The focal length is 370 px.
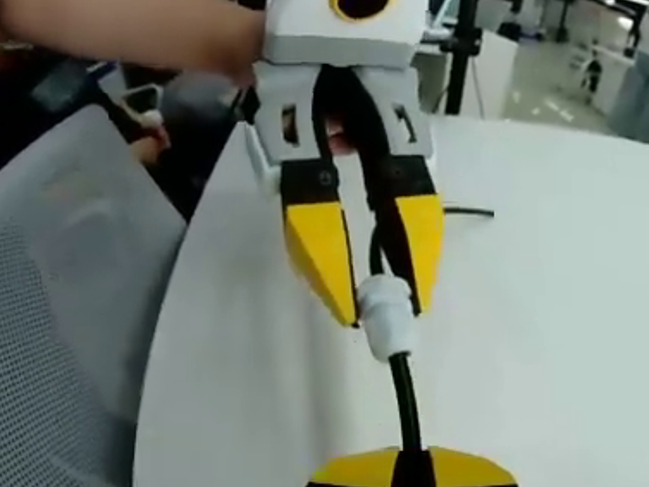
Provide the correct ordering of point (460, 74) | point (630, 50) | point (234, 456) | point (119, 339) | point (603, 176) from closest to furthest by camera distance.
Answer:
point (234, 456) < point (119, 339) < point (603, 176) < point (460, 74) < point (630, 50)

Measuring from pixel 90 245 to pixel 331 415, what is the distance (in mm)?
228

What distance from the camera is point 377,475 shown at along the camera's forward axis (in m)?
0.08

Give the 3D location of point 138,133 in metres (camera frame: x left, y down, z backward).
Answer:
(0.575, -0.335, -0.974)

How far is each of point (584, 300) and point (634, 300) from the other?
0.06 m

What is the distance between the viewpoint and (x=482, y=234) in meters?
0.33

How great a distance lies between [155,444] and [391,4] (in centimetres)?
27.9

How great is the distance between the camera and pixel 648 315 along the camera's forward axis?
23.4cm

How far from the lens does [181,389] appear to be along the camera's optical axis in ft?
0.74

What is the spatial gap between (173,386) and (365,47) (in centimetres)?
23.9

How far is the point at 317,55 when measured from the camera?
6.41 inches

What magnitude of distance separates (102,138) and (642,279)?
552 millimetres

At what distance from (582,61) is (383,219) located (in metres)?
5.18

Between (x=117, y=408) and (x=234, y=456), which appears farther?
(x=117, y=408)

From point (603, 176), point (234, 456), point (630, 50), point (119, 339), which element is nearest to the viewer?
point (234, 456)

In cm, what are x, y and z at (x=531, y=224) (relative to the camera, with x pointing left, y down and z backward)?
(-21.6, -2.3, -34.1)

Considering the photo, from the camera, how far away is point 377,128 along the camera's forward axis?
16.5 cm

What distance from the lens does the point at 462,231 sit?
0.34 m

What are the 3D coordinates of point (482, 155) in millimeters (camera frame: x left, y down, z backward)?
(-214, -126, -463)

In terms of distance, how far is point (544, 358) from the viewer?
8.64 inches

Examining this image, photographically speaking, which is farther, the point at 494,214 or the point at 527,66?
the point at 527,66

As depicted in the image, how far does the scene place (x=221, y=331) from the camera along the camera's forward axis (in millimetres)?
263
